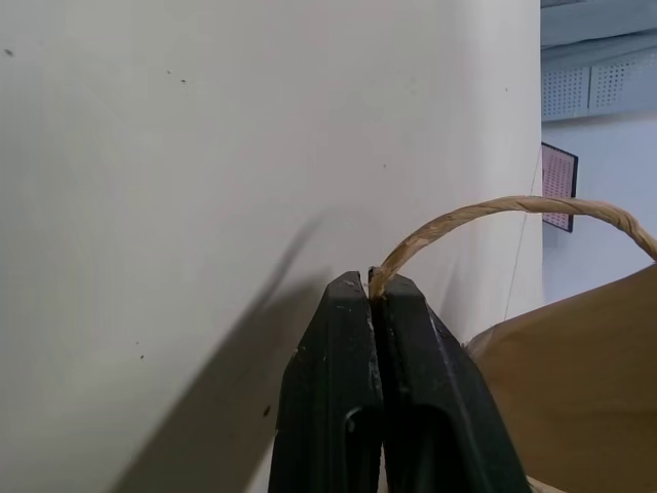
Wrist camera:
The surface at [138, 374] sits 2.7 in from the camera.
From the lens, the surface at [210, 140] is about 3.1 in away.
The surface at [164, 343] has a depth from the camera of 2.9 in.
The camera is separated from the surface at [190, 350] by 3.0 in.
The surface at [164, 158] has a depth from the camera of 2.8 in.
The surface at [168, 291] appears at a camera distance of 2.9 in.
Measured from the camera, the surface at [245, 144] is 3.4 in away.
